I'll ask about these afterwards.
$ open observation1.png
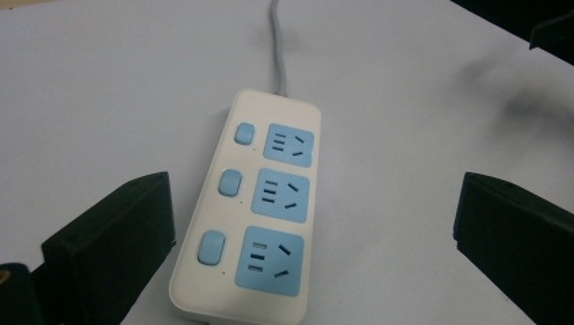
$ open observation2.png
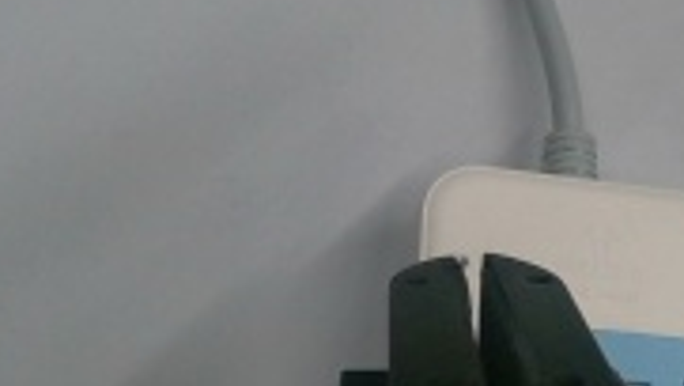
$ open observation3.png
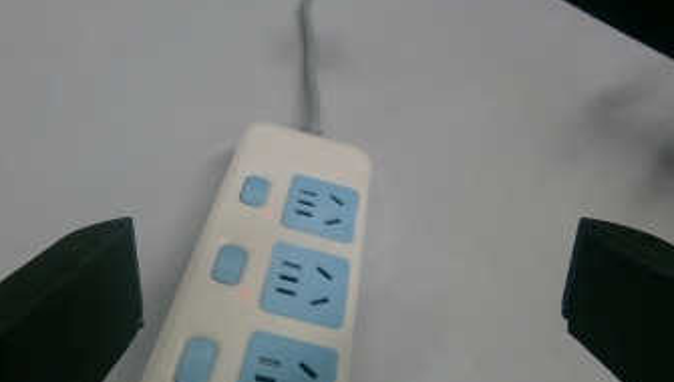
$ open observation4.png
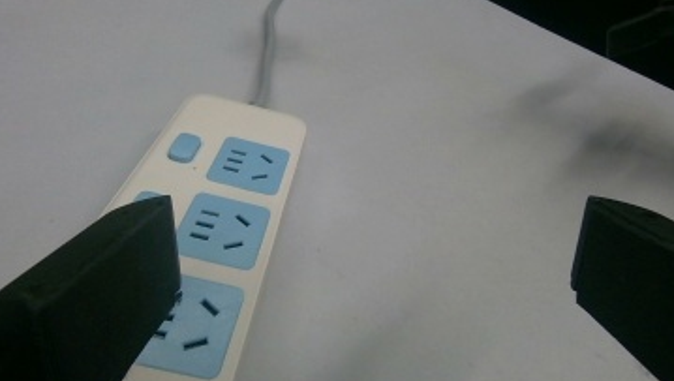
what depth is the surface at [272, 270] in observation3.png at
Approximately 7.3 inches
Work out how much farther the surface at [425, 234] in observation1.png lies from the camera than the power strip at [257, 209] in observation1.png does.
Approximately 1.8 inches
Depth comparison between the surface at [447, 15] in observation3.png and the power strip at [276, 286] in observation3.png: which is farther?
The surface at [447, 15] in observation3.png
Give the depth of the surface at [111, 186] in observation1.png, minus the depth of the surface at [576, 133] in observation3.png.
-6.5 inches
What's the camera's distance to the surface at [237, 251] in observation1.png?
Approximately 6.5 inches
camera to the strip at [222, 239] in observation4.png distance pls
Approximately 6.8 inches
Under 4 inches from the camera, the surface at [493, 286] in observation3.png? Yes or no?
No
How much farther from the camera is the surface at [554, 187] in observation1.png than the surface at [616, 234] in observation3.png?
8.1 inches
